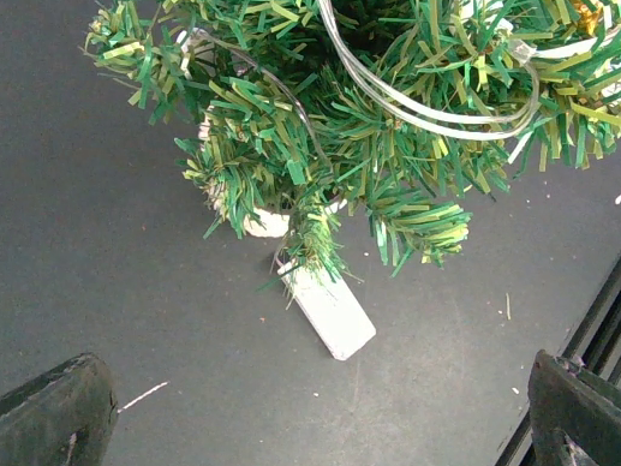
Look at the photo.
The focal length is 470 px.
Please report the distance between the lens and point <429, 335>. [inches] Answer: 14.4 in
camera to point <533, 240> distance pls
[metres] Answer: 0.423 m
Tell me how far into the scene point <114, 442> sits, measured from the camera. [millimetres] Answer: 281 mm
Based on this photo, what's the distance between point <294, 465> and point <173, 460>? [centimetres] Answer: 7.7 cm
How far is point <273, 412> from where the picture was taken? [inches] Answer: 12.4 in
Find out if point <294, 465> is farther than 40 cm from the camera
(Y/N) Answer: N
